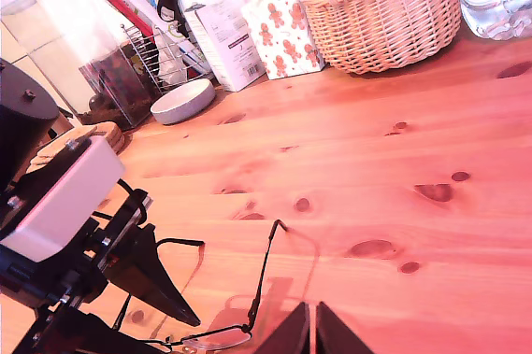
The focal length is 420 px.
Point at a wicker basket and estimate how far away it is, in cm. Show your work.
Position in the image: (362, 36)
Edges: (314, 36), (453, 36)
Size in the image = 453 - 314 = 139 px
Actual size ≈ 19.4 cm
Depth = focal length · actual size / size in the image = 420 · 19.4 / 139 = 58.6 cm
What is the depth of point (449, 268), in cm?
29.9
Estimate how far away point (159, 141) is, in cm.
74.9
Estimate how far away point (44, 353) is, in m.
0.24
